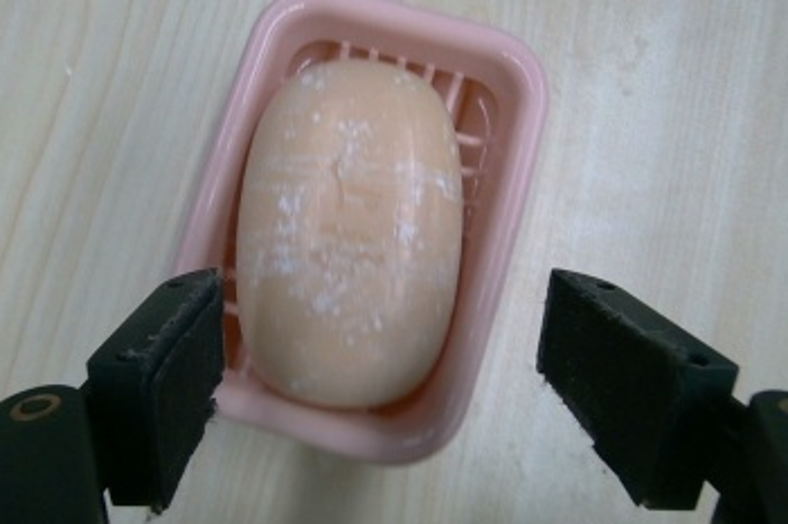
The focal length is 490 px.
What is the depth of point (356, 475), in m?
0.156
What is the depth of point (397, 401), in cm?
13.0
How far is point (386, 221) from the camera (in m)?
0.117
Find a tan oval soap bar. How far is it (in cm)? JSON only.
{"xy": [352, 196], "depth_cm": 11.8}
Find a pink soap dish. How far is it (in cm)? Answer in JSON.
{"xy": [480, 68], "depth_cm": 13.9}
